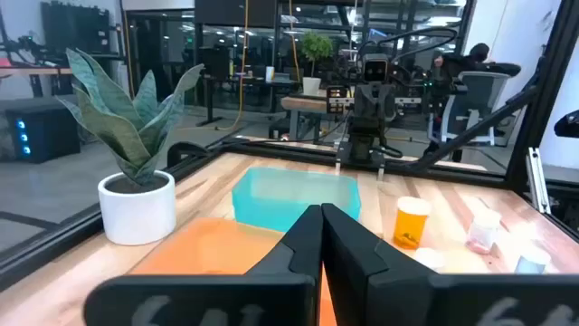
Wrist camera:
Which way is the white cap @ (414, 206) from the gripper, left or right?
Right.

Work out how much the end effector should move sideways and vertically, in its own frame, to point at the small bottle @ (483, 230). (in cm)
26.8 centimeters to the right, then 17.7 centimeters down.

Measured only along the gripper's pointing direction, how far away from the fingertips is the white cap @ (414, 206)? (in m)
0.276 meters.

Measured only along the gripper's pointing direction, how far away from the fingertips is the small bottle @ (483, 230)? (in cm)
27.0 centimeters.

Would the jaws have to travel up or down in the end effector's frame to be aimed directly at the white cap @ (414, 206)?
Down.

